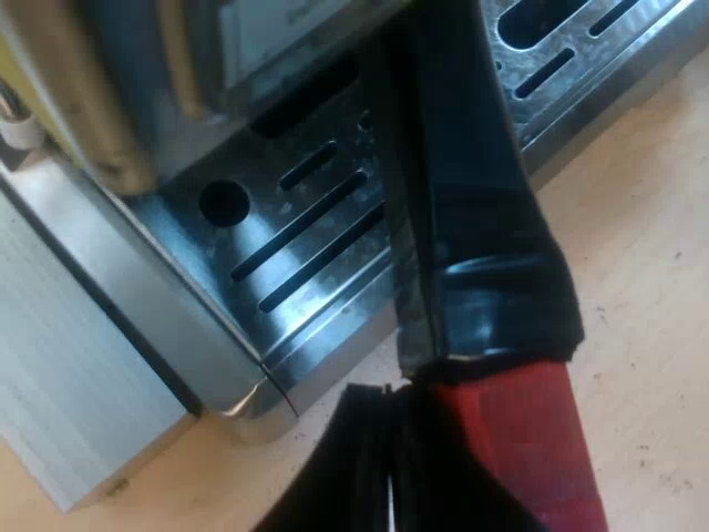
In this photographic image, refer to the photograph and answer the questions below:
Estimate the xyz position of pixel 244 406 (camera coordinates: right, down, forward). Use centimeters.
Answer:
(-4.1, 4.3, 23.4)

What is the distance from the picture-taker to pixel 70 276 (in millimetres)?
238

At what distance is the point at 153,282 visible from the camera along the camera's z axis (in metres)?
0.238

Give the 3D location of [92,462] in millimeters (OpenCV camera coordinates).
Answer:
(-90, 60, 224)

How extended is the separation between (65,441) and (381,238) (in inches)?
5.11

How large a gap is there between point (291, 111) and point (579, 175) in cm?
15.9

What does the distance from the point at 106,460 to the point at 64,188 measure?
0.097 m

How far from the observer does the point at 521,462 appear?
3.89 inches

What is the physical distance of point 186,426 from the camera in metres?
0.258

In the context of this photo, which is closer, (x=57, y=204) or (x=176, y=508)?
(x=57, y=204)

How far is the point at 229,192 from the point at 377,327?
7.7 cm

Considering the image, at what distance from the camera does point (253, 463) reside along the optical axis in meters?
0.281

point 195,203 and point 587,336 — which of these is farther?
point 587,336

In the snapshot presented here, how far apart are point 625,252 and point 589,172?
0.145ft

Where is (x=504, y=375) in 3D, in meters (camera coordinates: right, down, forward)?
(0.021, 0.014, 0.101)

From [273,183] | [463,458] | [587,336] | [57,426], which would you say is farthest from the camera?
[587,336]

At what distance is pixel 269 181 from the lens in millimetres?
252

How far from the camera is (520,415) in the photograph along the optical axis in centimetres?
10.0

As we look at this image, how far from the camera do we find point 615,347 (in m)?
0.321

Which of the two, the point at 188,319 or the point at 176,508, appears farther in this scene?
the point at 176,508

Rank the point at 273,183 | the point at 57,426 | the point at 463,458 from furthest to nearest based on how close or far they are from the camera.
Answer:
1. the point at 273,183
2. the point at 57,426
3. the point at 463,458

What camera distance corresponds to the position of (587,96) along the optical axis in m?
0.287

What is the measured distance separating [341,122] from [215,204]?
5.9 cm
